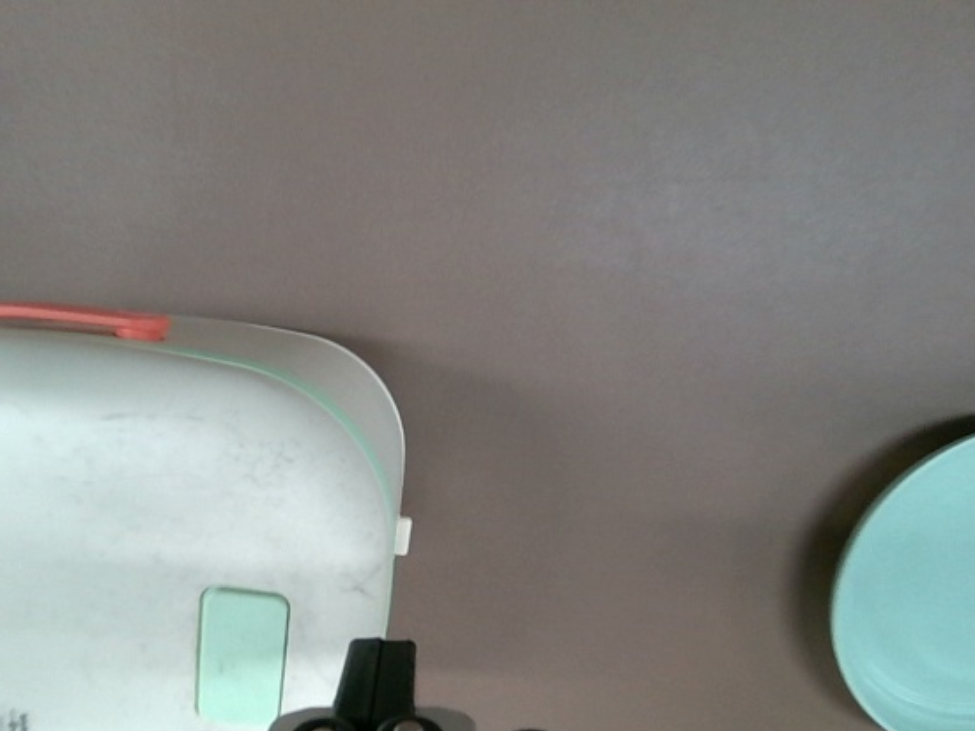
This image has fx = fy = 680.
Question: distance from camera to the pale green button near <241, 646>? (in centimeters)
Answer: ~20.0 centimeters

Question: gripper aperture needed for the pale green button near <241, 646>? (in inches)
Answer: ~1.0 inches

